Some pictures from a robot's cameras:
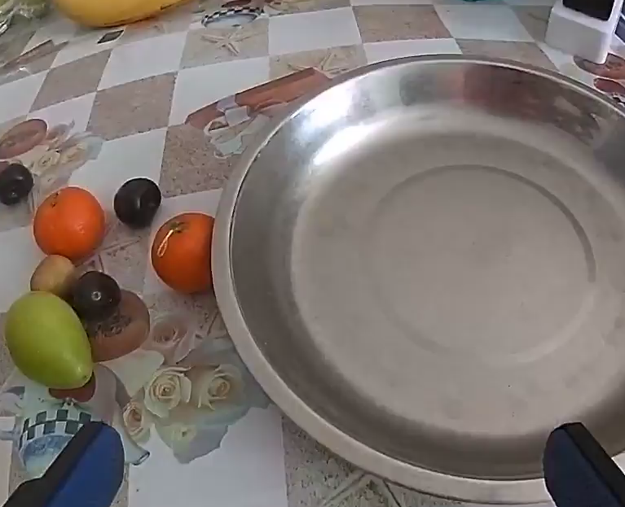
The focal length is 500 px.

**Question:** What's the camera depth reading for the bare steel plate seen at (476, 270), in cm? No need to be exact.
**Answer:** 22

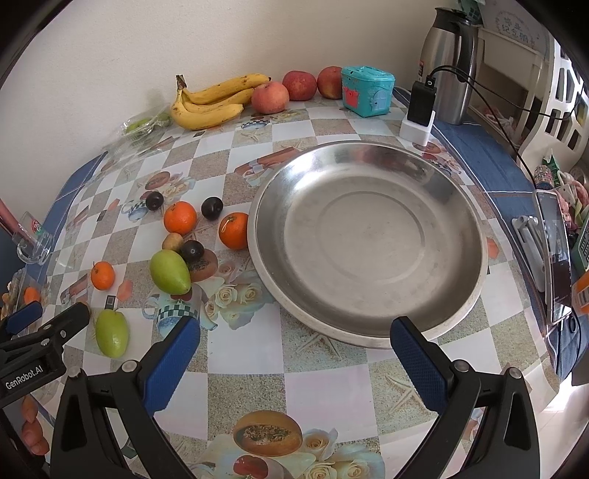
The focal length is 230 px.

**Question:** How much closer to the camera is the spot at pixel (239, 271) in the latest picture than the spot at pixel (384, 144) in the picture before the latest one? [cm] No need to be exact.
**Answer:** 6

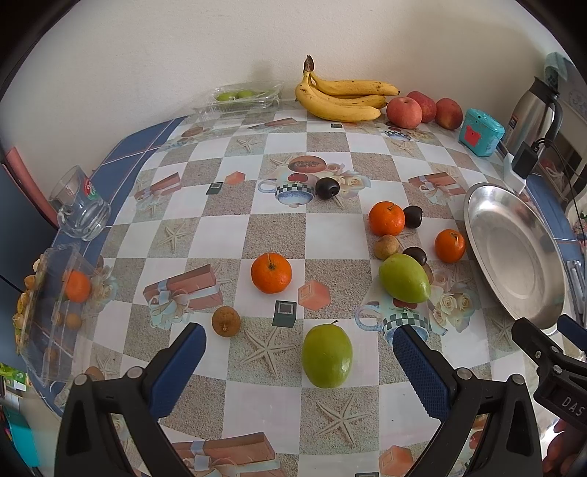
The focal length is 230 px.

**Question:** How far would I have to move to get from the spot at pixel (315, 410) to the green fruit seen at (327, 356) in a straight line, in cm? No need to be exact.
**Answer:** 6

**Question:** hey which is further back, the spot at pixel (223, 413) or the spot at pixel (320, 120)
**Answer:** spot at pixel (320, 120)

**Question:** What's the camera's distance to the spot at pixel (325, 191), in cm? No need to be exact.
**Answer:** 25

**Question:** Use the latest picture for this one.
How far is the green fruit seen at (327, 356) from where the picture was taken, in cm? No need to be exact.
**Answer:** 14

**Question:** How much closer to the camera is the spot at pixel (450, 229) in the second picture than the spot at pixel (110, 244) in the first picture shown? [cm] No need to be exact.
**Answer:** 6

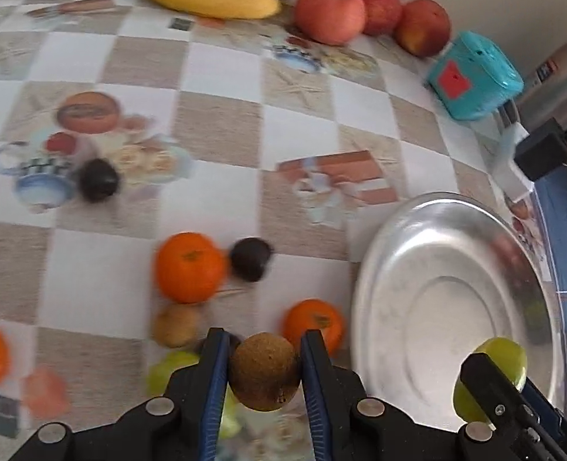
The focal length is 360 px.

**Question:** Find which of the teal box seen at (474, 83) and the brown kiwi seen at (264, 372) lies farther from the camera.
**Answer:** teal box

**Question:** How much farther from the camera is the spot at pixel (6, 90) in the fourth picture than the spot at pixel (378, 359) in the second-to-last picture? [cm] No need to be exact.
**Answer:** 3

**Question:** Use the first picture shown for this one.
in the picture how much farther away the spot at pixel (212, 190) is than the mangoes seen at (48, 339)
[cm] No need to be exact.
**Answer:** 8

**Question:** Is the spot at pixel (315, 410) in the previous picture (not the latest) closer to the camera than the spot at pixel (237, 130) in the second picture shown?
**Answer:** yep

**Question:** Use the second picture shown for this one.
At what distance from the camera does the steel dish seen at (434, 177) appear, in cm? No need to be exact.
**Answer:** 21

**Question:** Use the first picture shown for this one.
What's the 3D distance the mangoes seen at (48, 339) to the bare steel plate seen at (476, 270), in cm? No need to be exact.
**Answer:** 19

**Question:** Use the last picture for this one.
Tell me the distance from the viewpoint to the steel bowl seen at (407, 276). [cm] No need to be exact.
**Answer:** 26

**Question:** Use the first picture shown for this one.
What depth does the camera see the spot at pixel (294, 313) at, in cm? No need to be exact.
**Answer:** 21

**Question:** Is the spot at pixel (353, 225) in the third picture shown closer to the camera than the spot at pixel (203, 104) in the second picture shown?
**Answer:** yep

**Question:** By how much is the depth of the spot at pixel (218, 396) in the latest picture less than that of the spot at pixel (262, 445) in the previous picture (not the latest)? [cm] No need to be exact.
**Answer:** 4

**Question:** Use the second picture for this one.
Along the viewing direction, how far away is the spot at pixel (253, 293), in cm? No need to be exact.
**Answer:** 20

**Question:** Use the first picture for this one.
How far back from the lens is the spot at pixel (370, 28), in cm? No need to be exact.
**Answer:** 34

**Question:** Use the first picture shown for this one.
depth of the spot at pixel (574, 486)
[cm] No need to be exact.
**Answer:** 8

